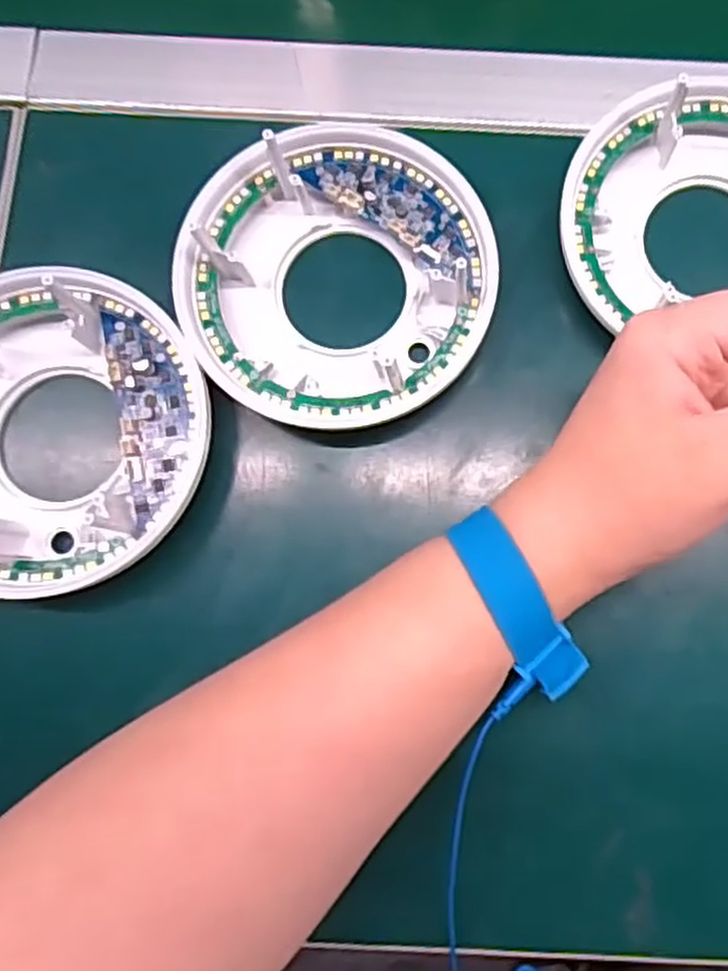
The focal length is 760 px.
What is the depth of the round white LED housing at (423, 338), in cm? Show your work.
Edge pixels: (171, 276), (499, 276)
Actual size ≈ 13.9 cm
Apparent size = 499 - 171 = 328 px
Depth = focal length · actual size / apparent size = 760 · 13.9 / 328 = 32.2 cm
